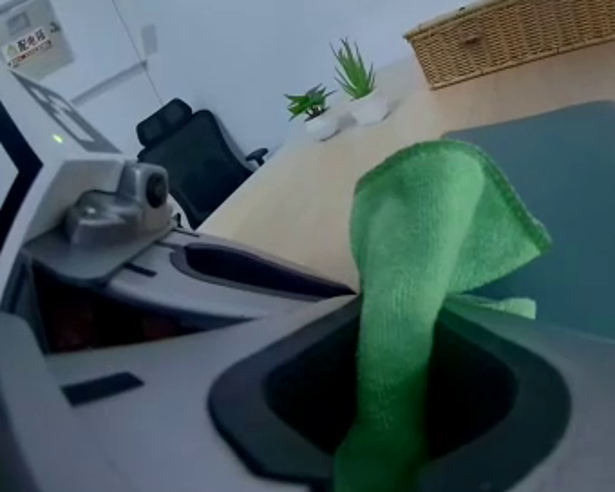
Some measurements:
1. How far off is the spot at pixel (x=261, y=37) from whoever took this picture?
1007 mm
2. Guess how far the spot at pixel (x=292, y=40) is from the lens.
932 mm
3. For this image, determine the depth of the spot at pixel (x=340, y=190).
284 mm
4. Camera-to-spot at pixel (x=458, y=333) range?
74 mm
5. What distance is the spot at pixel (x=478, y=264) from the camera at?
104 mm
